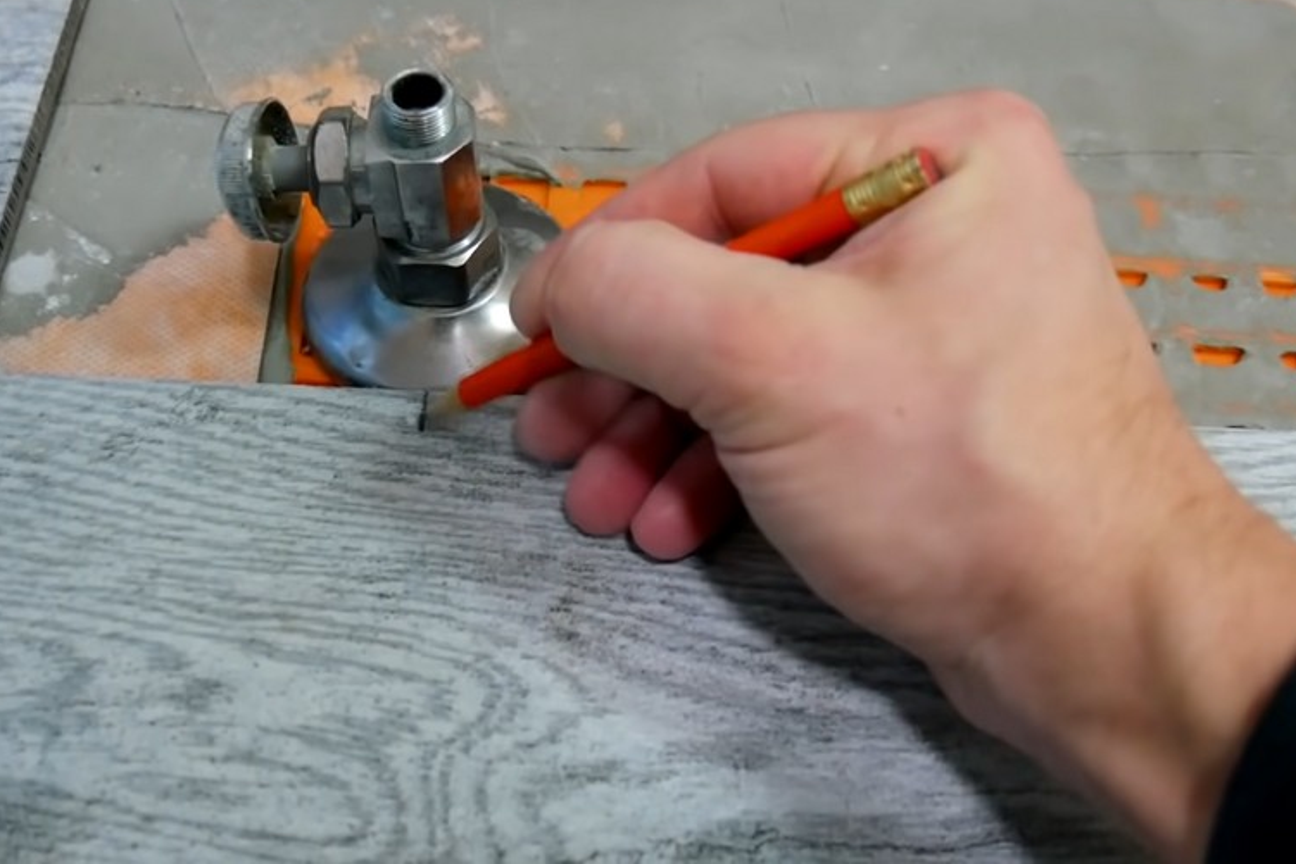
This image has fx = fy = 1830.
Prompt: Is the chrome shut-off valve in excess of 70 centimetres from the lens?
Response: No.

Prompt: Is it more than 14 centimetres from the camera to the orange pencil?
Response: Yes.

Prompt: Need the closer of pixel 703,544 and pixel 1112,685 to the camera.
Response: Pixel 1112,685.

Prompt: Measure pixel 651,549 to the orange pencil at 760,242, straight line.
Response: 7.0 centimetres.

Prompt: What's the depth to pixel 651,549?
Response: 38.1 centimetres.

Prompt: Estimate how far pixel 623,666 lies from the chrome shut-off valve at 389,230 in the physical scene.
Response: 11.8 centimetres.

